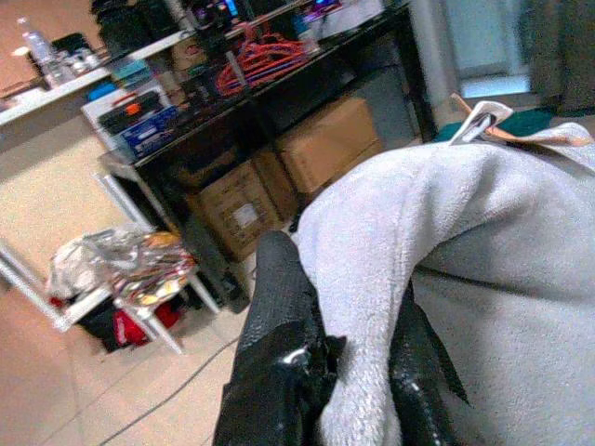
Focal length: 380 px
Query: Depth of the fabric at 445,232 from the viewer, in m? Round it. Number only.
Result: 0.08
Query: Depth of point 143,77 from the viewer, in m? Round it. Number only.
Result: 1.52
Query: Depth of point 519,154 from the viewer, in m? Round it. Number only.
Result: 0.10
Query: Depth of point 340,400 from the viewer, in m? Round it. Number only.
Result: 0.06
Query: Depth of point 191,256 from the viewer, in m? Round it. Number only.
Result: 1.30
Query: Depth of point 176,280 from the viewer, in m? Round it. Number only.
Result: 1.25
